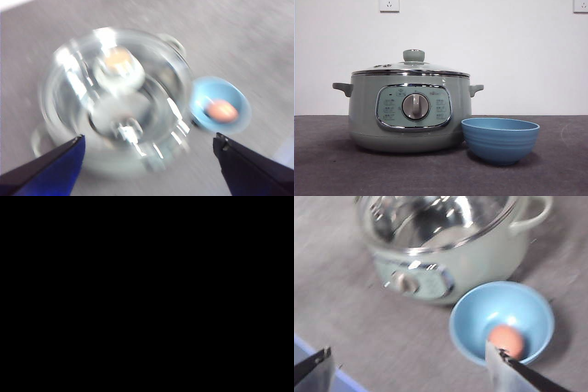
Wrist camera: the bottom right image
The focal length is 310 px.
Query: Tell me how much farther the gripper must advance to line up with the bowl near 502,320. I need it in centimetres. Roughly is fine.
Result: 27 cm.
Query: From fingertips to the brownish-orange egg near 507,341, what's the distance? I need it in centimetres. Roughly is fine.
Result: 27 cm.
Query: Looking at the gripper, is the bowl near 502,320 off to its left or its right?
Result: Right.
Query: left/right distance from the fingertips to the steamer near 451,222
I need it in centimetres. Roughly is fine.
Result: Right by 7 cm.
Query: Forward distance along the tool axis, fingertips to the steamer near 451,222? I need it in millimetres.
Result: 431 mm.
